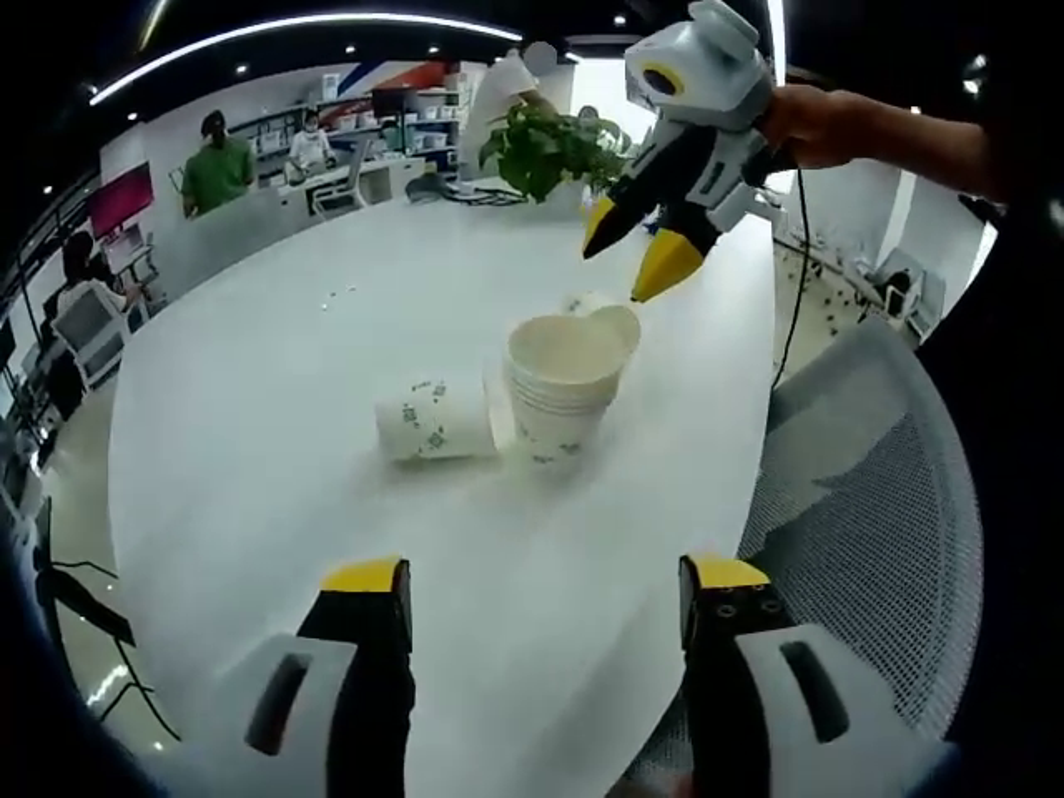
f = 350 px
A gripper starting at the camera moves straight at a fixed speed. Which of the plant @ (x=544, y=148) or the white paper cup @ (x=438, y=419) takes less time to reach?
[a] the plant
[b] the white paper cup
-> b
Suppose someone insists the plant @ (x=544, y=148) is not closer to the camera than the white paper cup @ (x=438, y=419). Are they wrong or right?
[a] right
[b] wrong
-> a
